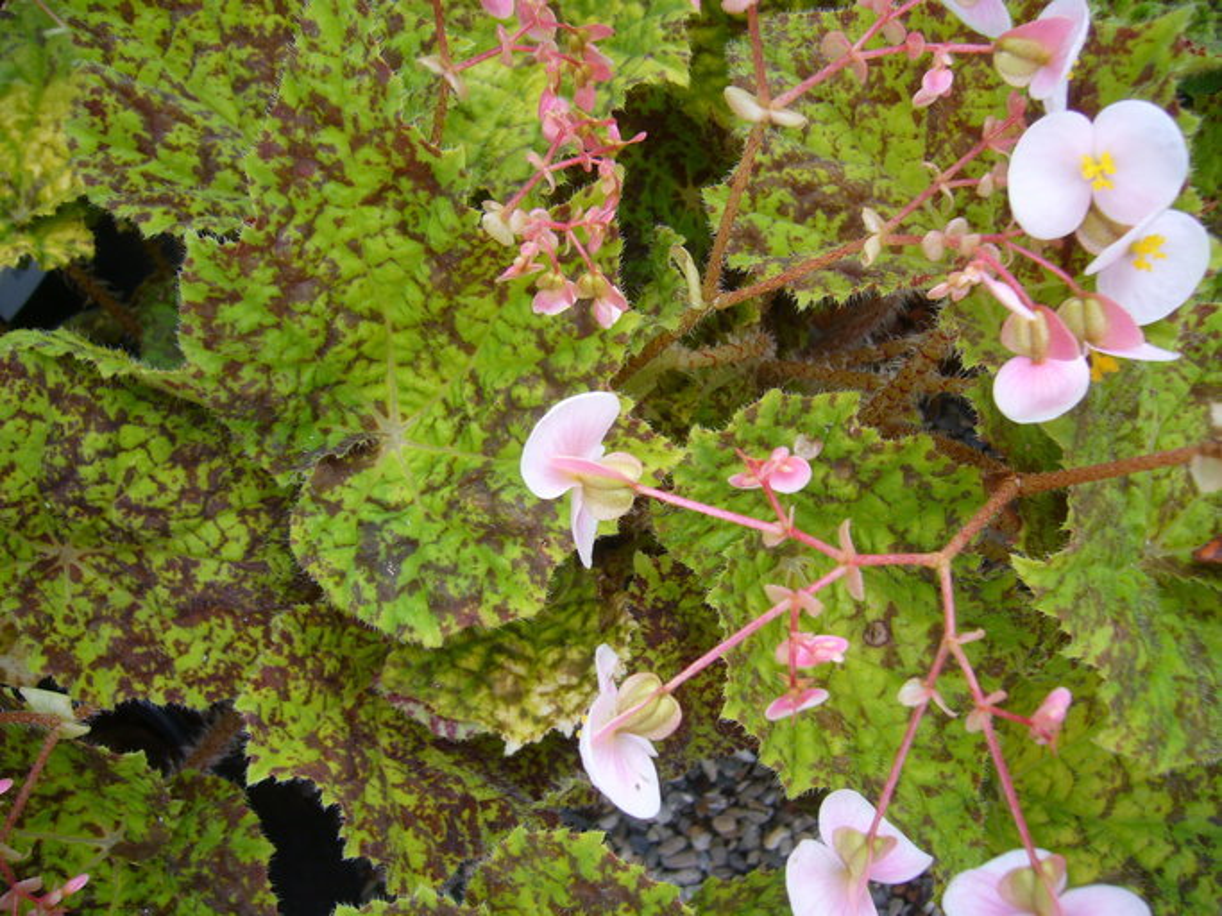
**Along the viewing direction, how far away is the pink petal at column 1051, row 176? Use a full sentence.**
Relative to the camera, the pink petal at column 1051, row 176 sits at a depth of 0.261 meters.

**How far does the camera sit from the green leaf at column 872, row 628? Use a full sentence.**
Seen from the camera, the green leaf at column 872, row 628 lies at a depth of 0.315 meters.

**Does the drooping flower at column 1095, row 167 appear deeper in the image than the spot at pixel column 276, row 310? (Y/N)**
N

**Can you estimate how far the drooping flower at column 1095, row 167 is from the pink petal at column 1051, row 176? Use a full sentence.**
The segment joining the pink petal at column 1051, row 176 and the drooping flower at column 1095, row 167 has a length of 0.007 meters.

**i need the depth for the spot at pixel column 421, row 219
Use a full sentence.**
In this image, the depth of the spot at pixel column 421, row 219 is roughly 0.309 meters.

